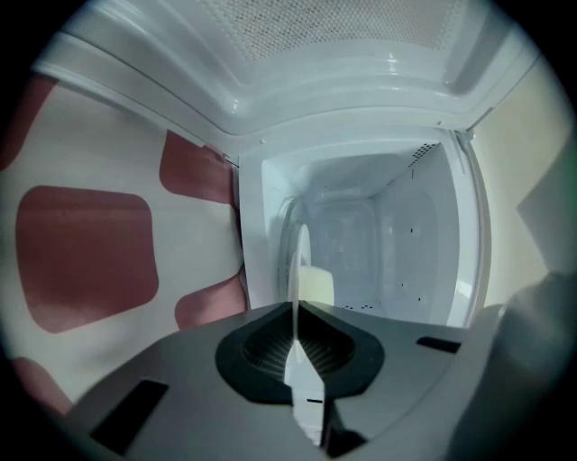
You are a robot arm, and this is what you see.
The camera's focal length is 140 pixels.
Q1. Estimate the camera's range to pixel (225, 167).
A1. about 5.3 inches

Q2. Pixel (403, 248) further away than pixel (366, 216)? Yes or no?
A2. no

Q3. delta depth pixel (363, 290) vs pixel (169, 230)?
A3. about 9.8 inches

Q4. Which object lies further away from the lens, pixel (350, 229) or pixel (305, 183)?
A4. pixel (350, 229)

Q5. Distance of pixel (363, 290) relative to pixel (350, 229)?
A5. about 6.7 inches

